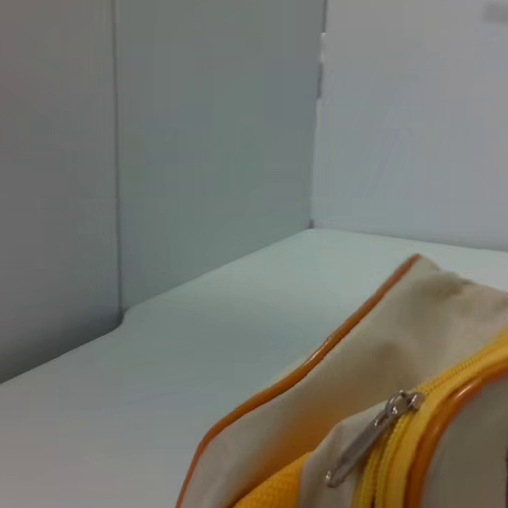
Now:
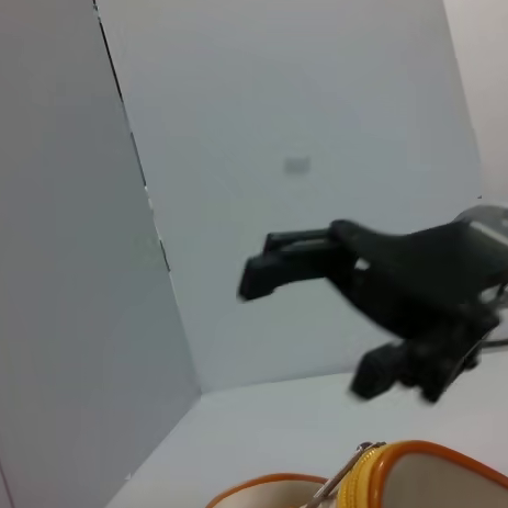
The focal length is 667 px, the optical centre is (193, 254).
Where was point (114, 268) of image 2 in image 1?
[268, 67]
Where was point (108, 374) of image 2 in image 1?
[231, 166]
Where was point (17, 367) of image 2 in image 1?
[153, 117]
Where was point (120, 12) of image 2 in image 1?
out of view
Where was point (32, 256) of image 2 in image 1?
[196, 17]
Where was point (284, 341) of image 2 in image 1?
[412, 200]
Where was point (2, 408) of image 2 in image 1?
[131, 149]
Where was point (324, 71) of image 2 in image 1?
out of view
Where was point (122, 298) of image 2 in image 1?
[266, 101]
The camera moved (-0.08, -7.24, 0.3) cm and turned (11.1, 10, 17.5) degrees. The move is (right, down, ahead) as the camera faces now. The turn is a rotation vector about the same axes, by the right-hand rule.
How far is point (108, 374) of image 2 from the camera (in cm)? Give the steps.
Same point in image 1: (231, 166)
Lens distortion: small
Without the rotation = (231, 166) rotated by (-11.1, -10, -17.5) degrees = (107, 304)
Parallax in y = 304 − 374 = -70 px
Pixels from centre = 304 − 254 = 50 px
Depth = (focal length × move down − pixels from centre × move ahead) ÷ parallax = (667 × (-7.24) − 50 × 0.3) ÷ (-70) = (-4829.08 − 15) ÷ (-70) = -4844.08 ÷ (-70) = 69.2 cm
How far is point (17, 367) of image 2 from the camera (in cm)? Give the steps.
Same point in image 1: (153, 117)
Lens distortion: small
Without the rotation = (153, 117) rotated by (-11.1, -10, -17.5) degrees = (16, 281)
Parallax in y = 281 − 367 = -86 px
Pixels from centre = 281 − 254 = 27 px
Depth = (focal length × move down − pixels from centre × move ahead) ÷ parallax = (667 × (-7.24) − 27 × 0.3) ÷ (-86) = (-4829.08 − 8.1) ÷ (-86) = -4837.18 ÷ (-86) = 56.2 cm
